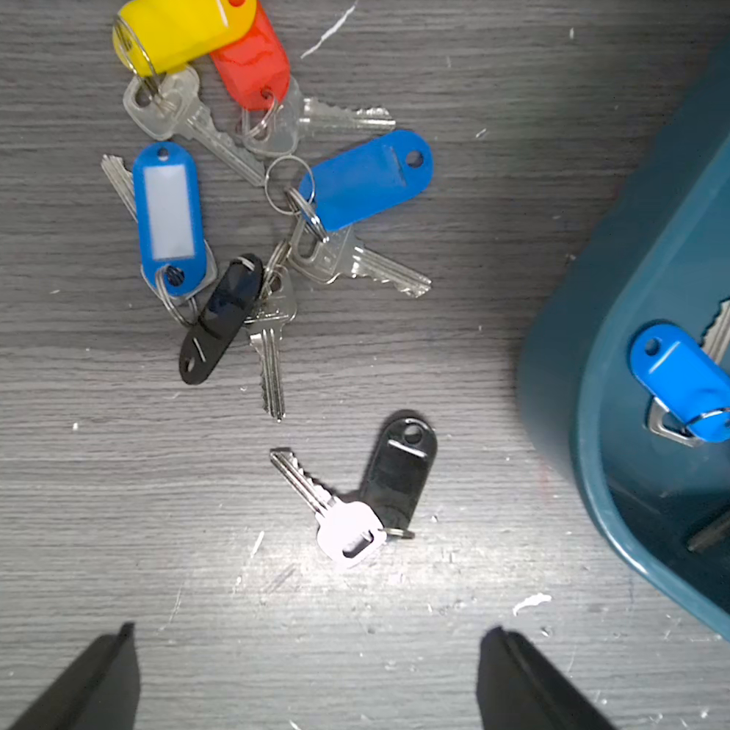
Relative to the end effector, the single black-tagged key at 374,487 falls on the right.
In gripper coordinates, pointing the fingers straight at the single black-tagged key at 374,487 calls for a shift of 3 centimeters to the right and 3 centimeters down.
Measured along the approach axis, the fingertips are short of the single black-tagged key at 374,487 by 9 centimeters.
